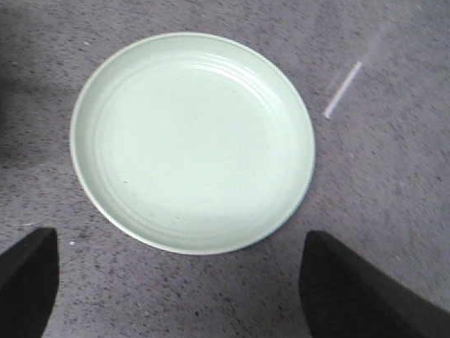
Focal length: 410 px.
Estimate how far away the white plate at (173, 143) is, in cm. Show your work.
Actual size ≈ 19.6 cm
Edge pixels: (71, 143), (314, 143)
Size in the image = 314 − 71 = 243 px
Depth = focal length × actual size / size in the image = 410 × 19.6 / 243 = 33.1 cm
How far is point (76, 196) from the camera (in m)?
0.338
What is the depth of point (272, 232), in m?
0.337
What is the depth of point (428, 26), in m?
0.434
